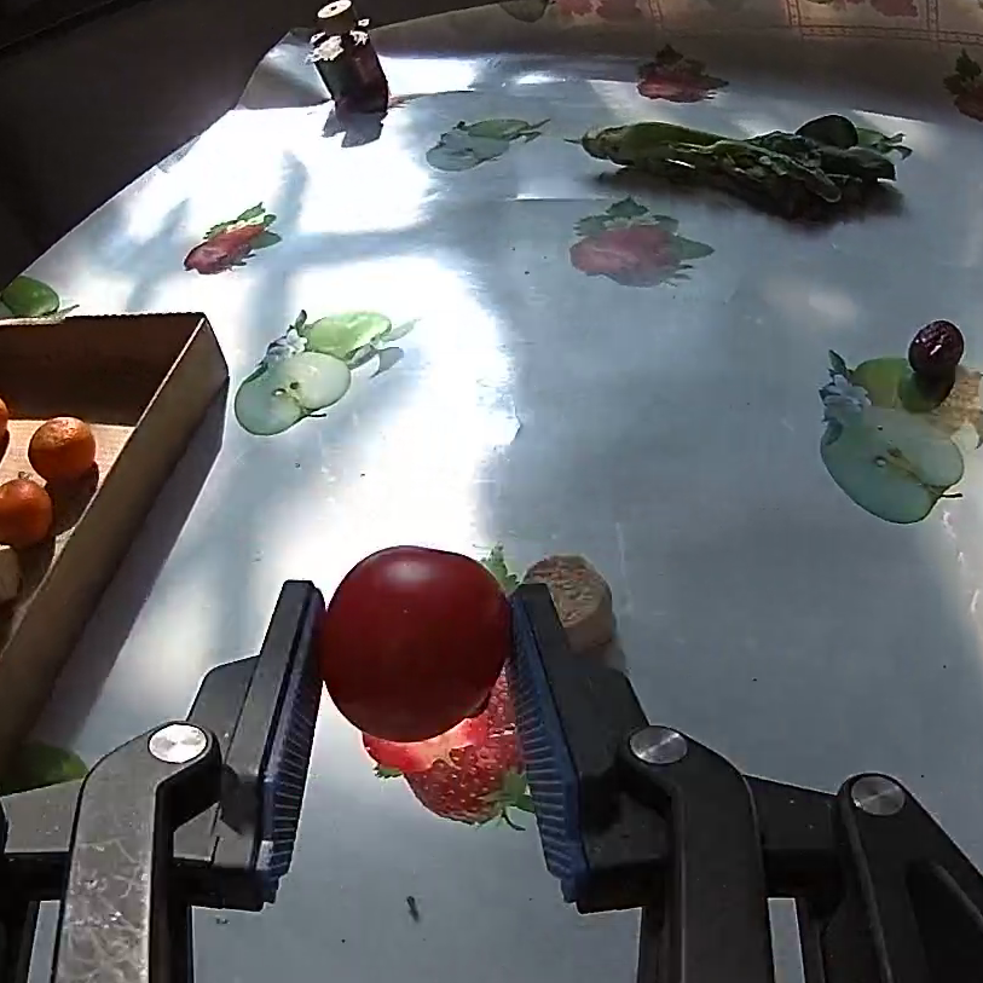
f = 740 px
Question: A vertical partition drawn in the image halfway between the beige round chunk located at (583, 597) and the red tomato located at (415, 635) splits the picture in two. Which part holds the red tomato located at (415, 635): right or left?
a. right
b. left
Answer: b. left

Question: Which side of the beige round chunk, left or right in the camera view, faces away from the red tomato located at (415, 635)?
a. left
b. right
Answer: b. right

